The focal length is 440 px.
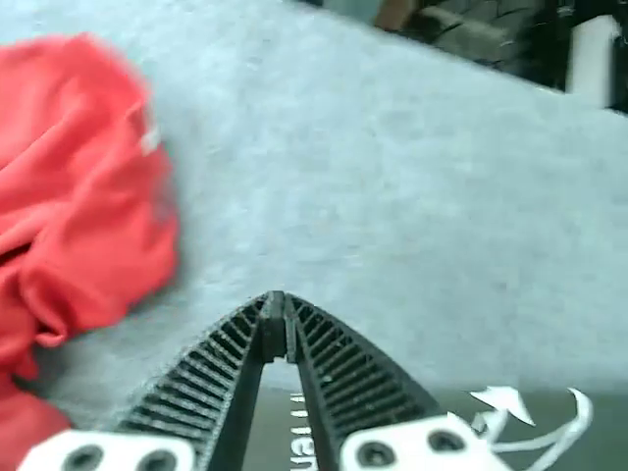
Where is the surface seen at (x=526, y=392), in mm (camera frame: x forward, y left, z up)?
(285, -137, -99)

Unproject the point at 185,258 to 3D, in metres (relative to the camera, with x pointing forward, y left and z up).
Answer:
(0.284, 0.081, -0.013)

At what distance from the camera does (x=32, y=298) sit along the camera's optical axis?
223mm

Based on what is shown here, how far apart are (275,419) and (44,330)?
136 millimetres

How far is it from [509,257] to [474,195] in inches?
1.98

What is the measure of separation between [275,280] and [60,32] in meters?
0.23

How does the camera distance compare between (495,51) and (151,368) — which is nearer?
(151,368)

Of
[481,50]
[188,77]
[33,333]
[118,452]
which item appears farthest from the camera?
[481,50]

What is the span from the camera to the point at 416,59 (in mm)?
349

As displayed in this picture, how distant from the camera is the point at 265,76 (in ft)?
1.07

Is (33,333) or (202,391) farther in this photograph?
(33,333)

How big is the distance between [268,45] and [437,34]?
100.2 cm

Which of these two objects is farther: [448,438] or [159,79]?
[159,79]

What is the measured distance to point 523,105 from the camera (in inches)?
13.78

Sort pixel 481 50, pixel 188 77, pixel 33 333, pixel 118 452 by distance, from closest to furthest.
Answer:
pixel 118 452 < pixel 33 333 < pixel 188 77 < pixel 481 50

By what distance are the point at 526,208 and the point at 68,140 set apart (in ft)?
1.03

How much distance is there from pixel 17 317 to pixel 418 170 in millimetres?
262

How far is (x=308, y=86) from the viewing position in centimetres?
33.0

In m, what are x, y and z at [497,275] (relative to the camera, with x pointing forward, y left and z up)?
(0.305, -0.127, -0.026)

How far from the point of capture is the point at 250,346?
0.11 m

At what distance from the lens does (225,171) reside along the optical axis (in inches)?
11.93

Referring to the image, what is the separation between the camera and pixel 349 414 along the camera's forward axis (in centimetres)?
8.2

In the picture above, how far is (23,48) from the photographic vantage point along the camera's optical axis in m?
0.28
